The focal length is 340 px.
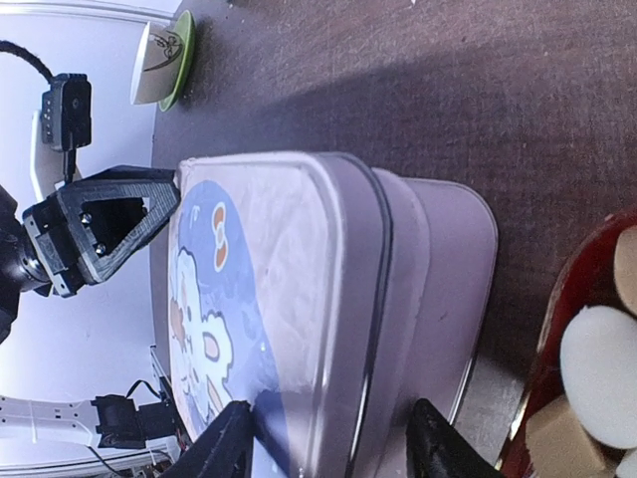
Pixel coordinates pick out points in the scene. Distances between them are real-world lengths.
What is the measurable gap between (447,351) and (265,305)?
5.5cm

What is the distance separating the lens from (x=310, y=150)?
18.3 cm

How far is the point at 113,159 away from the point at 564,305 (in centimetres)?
71.1

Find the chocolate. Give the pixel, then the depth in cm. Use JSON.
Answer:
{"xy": [602, 373], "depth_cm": 5.9}

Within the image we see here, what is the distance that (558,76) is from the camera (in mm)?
80

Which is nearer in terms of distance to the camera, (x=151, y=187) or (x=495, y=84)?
(x=495, y=84)

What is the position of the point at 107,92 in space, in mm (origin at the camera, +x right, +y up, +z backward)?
(-437, 294, -546)

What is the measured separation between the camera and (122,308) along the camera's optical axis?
61.1 centimetres

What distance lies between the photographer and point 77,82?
17.0cm

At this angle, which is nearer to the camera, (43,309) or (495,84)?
(495,84)

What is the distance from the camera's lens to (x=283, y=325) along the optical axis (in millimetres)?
80

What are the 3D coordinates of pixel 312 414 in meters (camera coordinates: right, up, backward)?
(-0.003, -0.040, -0.069)

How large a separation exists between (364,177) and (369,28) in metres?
0.112

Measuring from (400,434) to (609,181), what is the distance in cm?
9.6

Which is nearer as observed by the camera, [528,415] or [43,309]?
[528,415]

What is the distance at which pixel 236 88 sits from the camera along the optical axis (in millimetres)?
263

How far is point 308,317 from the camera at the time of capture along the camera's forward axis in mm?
72

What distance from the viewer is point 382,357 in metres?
0.074
